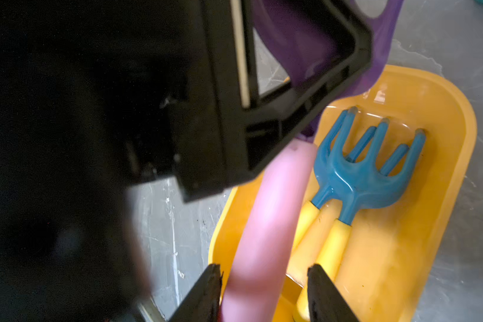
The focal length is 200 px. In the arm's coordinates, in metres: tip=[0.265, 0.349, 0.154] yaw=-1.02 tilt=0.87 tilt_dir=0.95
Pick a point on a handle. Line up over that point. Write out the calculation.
Handle: at (329, 260)
Where the gripper would land: (261, 274)
Gap right in the image ≈ 0.015 m
Gap up in the image ≈ -0.006 m, after correcting for the viewing angle (in raw pixels, the point is above the landing spot)
Image right, in the arm's axes = (cos(yaw), sin(yaw)) = (cos(-1.02), sin(-1.02)) = (0.523, -0.852)
Image up, in the arm's axes = (-sin(yaw), cos(yaw)) = (0.852, 0.523)
Move = gap right × image right + gap up × image up = 0.015 × (0.523, -0.852) + (-0.006) × (0.852, 0.523) = (0.003, -0.016) m
New position = tip + move = (0.265, 0.349) + (0.003, -0.016) = (0.268, 0.333) m
Distance to move = √(0.003² + (-0.016)²) = 0.016 m
Already lined up (within 0.02 m)? 0.016 < 0.02, so yes
